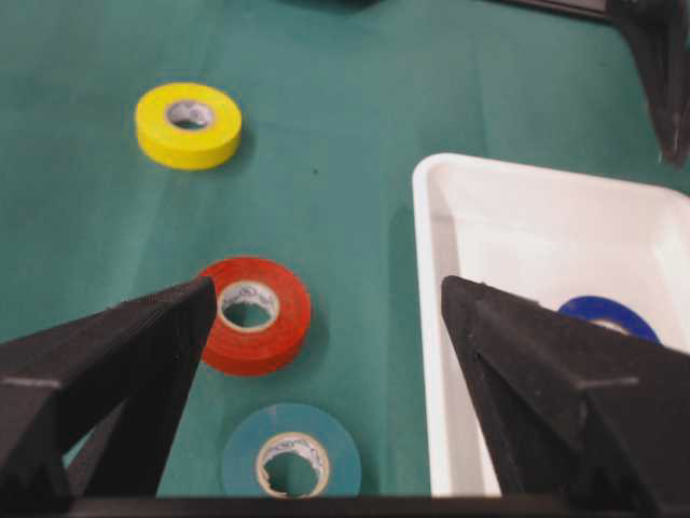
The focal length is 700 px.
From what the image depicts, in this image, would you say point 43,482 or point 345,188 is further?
point 345,188

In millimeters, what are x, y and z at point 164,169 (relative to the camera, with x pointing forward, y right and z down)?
(465, -117, -66)

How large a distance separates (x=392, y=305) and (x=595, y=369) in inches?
13.48

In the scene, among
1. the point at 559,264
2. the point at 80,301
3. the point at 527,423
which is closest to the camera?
the point at 527,423

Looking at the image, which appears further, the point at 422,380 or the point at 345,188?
the point at 345,188

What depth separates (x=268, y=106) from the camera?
52.3cm

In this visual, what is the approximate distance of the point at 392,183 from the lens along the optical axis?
1.640ft

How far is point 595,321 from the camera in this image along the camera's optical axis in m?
0.417

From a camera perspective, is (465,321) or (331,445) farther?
(331,445)

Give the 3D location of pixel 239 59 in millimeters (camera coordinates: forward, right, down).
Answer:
(550, -80, -165)

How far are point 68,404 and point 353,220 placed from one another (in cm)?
38.9

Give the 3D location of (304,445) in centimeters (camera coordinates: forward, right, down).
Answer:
(35.5, -1.9, 8.9)

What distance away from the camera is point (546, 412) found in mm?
99

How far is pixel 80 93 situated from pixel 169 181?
0.102 meters

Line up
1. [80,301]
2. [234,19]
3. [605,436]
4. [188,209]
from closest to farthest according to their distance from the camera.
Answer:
[605,436] < [80,301] < [188,209] < [234,19]

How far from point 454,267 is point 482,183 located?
0.062 metres

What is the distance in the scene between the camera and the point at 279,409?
0.361 metres

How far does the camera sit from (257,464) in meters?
0.340

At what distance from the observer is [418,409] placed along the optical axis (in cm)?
39.4

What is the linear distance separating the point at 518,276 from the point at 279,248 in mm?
161

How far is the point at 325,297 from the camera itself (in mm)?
428

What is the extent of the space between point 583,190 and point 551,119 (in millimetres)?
125

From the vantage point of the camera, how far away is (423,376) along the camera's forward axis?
40.7 centimetres
